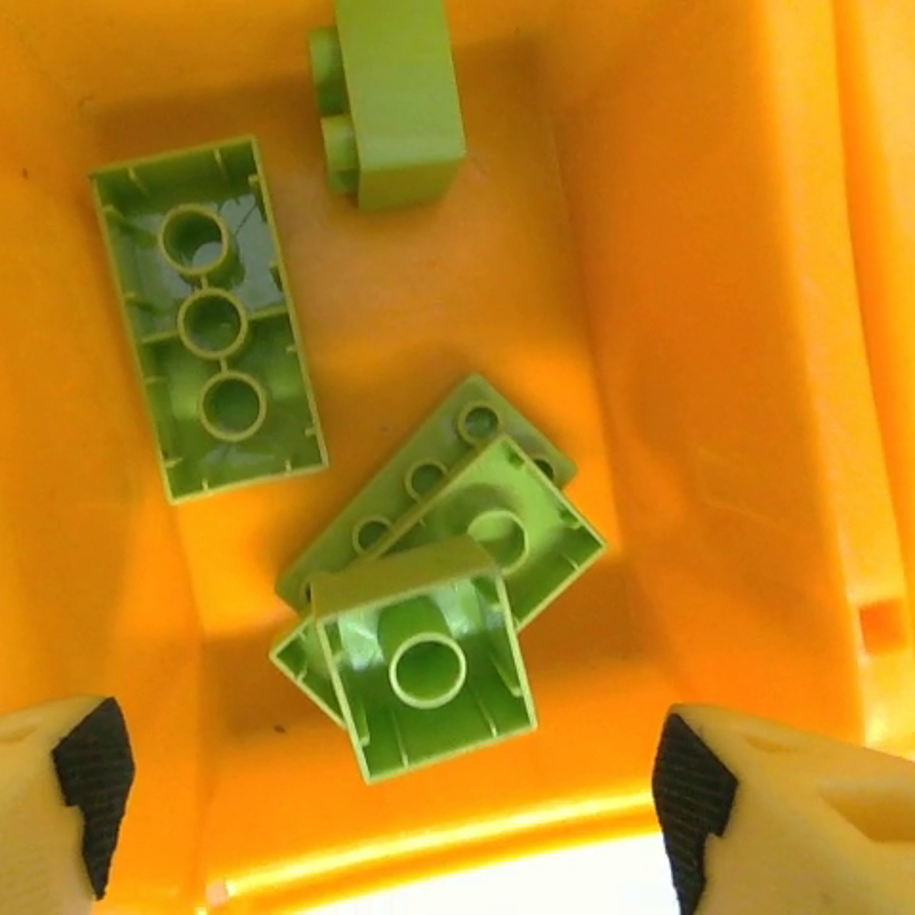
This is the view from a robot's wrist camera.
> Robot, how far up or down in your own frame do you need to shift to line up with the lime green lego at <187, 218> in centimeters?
Up 5.2 centimetres
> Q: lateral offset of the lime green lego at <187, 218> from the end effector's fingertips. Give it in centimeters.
Left 3.8 centimetres
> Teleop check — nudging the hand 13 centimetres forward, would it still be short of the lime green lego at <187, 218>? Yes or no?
No
